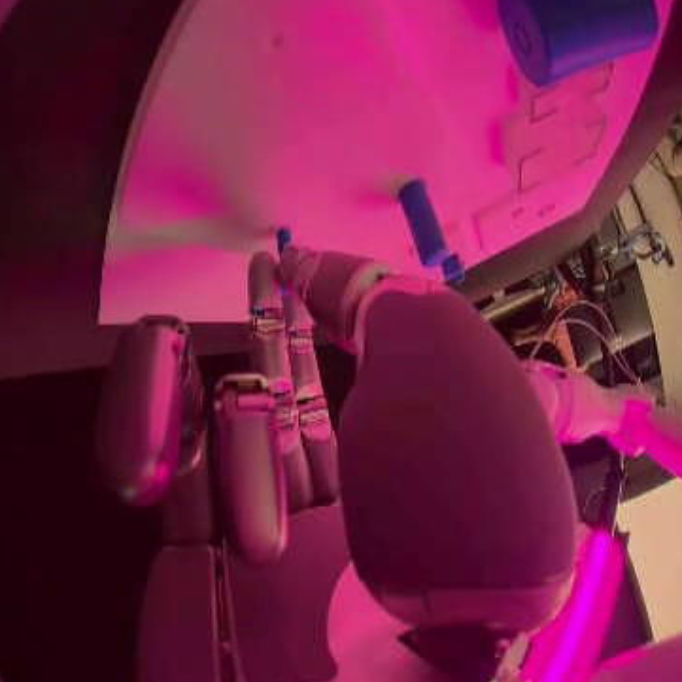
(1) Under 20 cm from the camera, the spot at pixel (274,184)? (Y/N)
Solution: Y.
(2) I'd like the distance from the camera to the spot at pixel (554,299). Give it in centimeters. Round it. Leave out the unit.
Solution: 120
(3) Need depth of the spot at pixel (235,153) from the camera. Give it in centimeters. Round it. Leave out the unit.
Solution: 9
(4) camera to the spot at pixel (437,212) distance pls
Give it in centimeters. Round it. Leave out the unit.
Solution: 18
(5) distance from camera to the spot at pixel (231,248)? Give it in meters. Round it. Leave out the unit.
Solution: 0.14
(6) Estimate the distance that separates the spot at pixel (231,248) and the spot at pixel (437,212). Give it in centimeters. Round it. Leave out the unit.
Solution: 15
